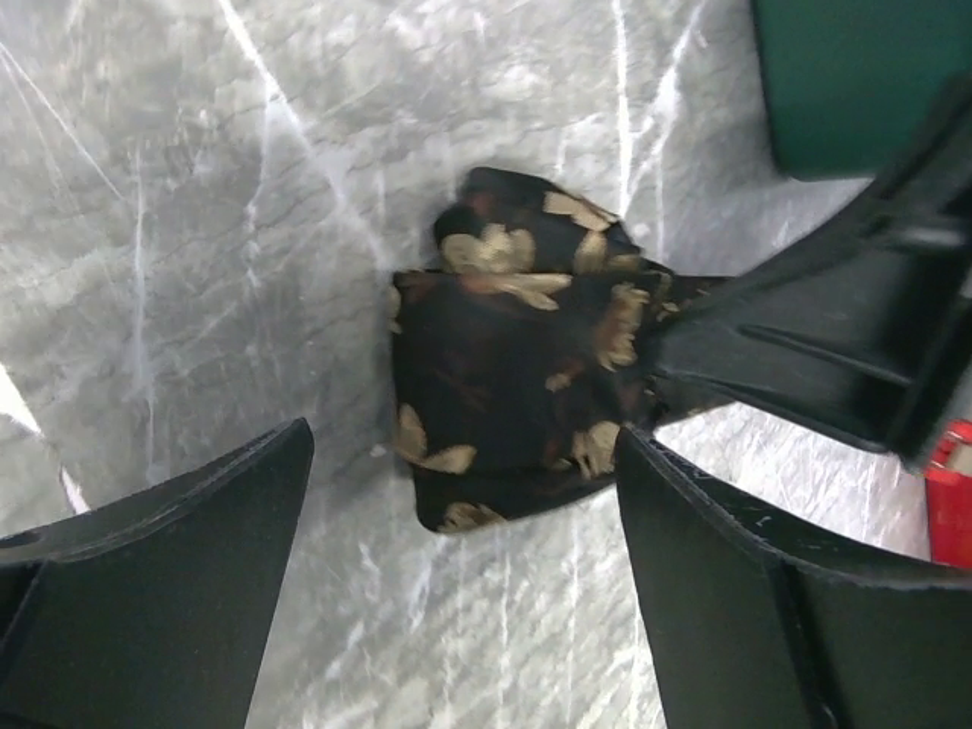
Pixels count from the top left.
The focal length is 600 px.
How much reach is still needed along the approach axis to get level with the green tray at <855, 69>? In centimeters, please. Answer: It's 15.9 centimeters.
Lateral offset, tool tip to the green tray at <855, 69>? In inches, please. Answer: For the green tray at <855, 69>: 5.9 inches right.
